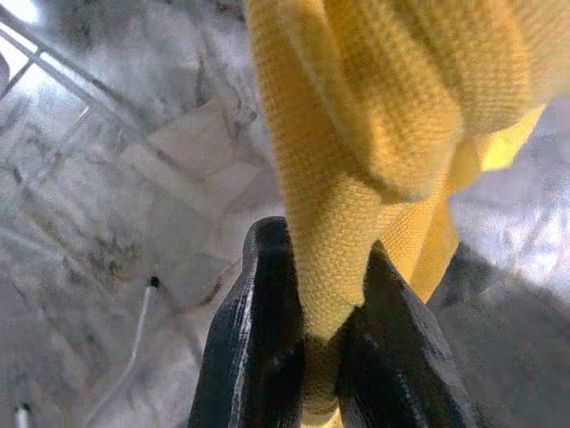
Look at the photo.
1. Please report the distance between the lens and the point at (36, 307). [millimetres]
1003 mm.
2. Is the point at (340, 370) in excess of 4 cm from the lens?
Yes.
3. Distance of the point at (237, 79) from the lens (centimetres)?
95.7 cm.
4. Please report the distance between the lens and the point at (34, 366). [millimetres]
960 mm.
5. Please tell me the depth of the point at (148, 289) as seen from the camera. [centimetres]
89.9 cm.
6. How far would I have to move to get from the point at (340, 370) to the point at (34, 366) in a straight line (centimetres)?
119.4 cm.
